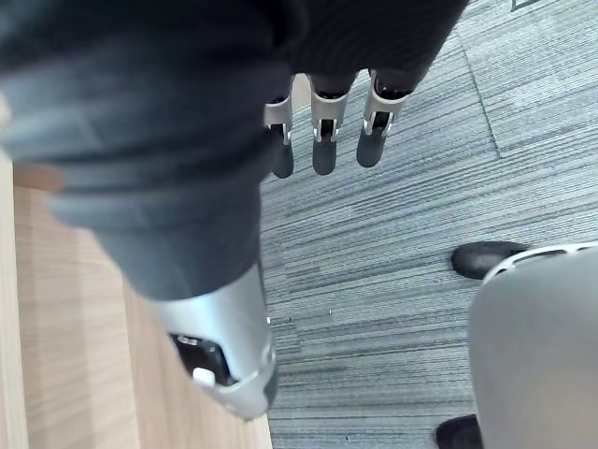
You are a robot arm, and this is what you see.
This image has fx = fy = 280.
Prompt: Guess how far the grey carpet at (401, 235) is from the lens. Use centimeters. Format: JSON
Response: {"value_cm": 57.3}

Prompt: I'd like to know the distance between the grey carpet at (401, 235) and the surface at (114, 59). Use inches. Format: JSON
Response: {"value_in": 23.2}

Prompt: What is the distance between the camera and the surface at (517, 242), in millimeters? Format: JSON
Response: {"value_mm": 494}

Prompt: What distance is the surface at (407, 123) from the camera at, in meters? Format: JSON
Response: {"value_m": 0.583}

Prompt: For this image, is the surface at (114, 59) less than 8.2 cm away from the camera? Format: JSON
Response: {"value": true}

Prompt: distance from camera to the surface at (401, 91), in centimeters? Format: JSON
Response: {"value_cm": 12.4}

